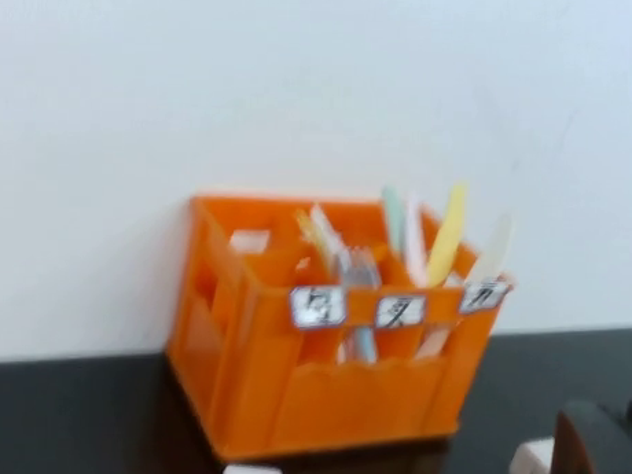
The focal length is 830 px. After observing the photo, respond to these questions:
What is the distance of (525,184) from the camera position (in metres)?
0.741

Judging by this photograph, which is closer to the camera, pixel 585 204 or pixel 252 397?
pixel 252 397

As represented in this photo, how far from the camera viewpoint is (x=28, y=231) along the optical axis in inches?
22.41

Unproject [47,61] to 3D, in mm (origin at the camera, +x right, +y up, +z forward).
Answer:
(-169, 111, 522)

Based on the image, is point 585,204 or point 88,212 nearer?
point 88,212

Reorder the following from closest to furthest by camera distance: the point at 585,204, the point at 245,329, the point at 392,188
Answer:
the point at 245,329 < the point at 392,188 < the point at 585,204

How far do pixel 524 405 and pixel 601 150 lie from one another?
0.240 metres

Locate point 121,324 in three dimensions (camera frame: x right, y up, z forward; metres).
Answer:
(-0.150, -0.068, 0.635)

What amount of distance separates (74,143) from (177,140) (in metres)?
0.071

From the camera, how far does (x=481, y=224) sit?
74.1cm

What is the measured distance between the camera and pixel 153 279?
2.062 feet

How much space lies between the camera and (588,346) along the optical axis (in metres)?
0.855

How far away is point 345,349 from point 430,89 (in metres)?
0.224

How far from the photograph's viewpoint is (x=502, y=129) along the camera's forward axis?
2.300 ft

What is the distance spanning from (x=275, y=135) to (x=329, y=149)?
48 mm

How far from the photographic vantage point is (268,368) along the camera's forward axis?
20.71 inches

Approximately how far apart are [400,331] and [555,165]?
27.0 centimetres

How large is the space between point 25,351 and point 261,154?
0.747 ft

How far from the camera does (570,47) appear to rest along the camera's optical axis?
2.267ft

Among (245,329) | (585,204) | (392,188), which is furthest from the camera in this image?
(585,204)

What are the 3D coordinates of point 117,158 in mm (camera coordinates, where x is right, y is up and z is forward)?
(-137, 54, 571)

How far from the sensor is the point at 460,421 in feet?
2.216

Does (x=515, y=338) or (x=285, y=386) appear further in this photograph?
(x=515, y=338)
